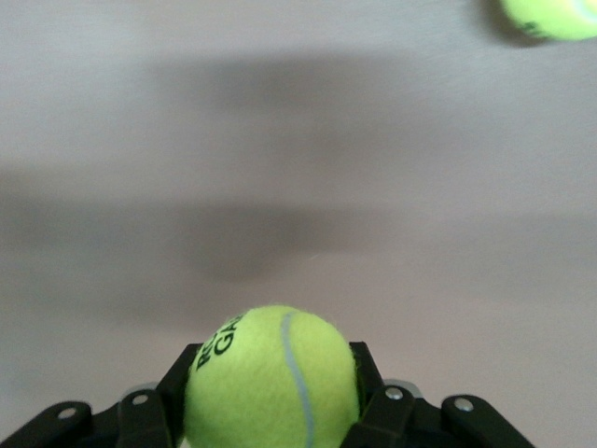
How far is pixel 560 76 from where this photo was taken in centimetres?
20.5

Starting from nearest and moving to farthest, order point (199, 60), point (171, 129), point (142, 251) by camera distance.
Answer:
point (199, 60) → point (171, 129) → point (142, 251)

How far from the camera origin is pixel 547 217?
9.45 inches

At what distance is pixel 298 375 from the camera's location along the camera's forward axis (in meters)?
0.119

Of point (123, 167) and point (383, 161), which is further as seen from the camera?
point (123, 167)

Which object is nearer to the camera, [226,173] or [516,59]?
[516,59]

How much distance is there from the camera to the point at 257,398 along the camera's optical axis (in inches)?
4.54

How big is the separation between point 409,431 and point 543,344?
24.9 centimetres

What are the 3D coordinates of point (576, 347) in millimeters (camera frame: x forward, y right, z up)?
(277, 214, -95)

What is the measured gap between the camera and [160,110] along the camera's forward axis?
0.259 meters

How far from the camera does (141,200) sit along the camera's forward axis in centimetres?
29.5

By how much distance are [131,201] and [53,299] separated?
162mm

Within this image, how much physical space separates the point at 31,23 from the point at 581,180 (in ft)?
1.258

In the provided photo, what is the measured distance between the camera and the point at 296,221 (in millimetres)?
277

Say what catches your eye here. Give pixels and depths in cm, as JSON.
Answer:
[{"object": "tennis ball", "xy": [271, 377], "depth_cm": 11.8}]

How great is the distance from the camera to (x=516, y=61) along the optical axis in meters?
0.206

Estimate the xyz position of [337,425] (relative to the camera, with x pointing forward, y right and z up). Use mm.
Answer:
(118, 12, -66)

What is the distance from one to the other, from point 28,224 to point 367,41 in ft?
1.088
